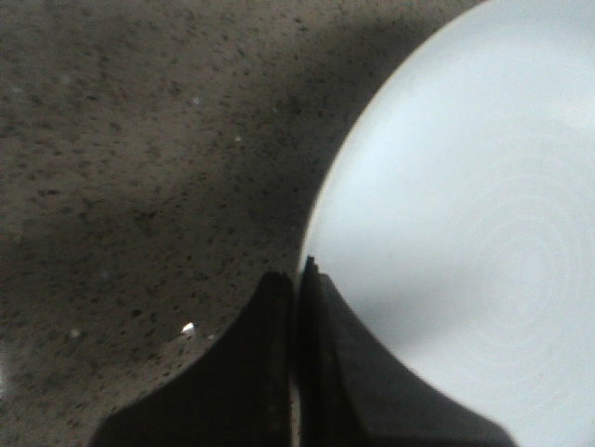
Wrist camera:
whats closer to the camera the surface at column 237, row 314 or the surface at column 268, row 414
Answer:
surface at column 268, row 414
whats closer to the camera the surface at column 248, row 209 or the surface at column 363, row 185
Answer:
surface at column 363, row 185
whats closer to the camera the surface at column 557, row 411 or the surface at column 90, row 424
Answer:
surface at column 90, row 424
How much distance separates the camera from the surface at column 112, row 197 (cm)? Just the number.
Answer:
16.2
